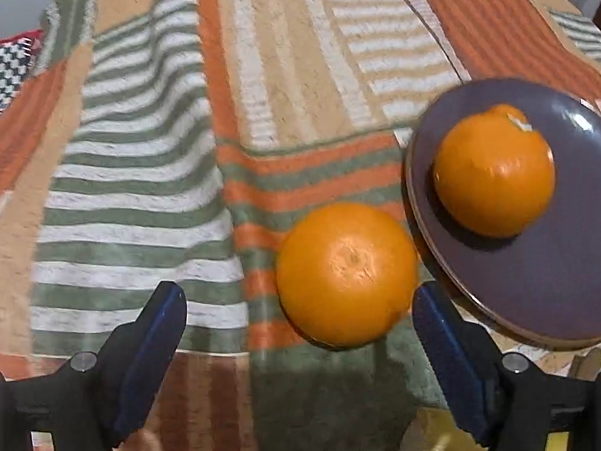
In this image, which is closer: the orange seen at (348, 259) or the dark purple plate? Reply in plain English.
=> The orange, I think.
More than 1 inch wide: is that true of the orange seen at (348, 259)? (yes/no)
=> yes
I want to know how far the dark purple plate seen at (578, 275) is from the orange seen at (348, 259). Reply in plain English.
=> It's about 6 inches.
